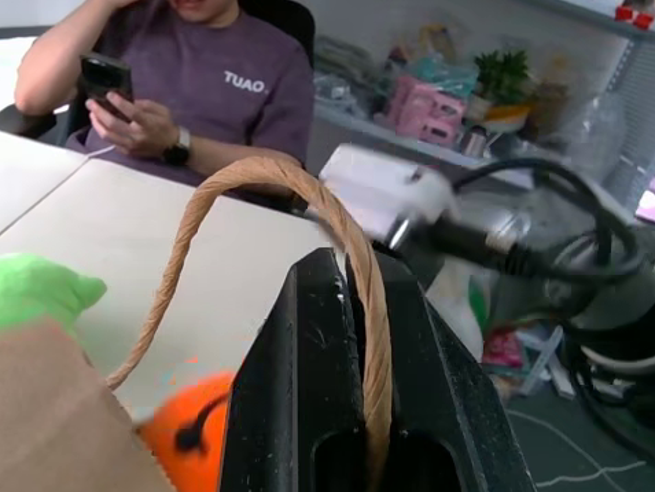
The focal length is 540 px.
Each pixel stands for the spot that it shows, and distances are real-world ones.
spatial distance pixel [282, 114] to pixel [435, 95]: 59.7 centimeters
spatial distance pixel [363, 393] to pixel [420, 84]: 146.9 centimeters
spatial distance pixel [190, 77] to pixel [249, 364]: 98.8 centimeters
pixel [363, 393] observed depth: 6.3 centimeters
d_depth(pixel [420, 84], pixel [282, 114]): 43.5 centimeters
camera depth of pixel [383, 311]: 6.9 centimeters
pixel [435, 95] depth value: 145.0 centimeters
